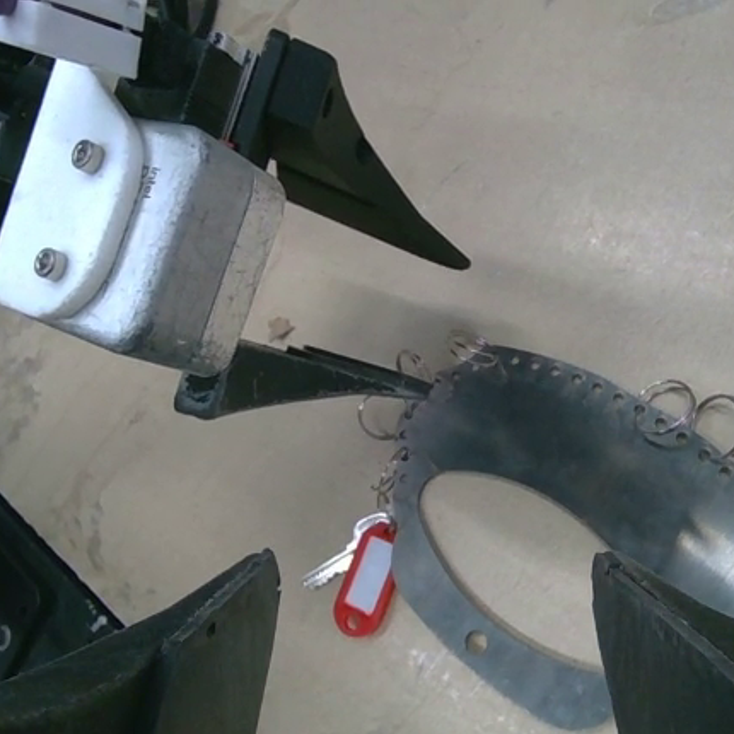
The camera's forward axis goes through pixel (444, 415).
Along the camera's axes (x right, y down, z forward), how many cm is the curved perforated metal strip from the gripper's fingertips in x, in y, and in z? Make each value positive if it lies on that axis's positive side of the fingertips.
(3.4, -3.4, 15.1)
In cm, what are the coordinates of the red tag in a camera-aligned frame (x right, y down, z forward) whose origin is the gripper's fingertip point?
(-3.1, 4.1, 16.4)
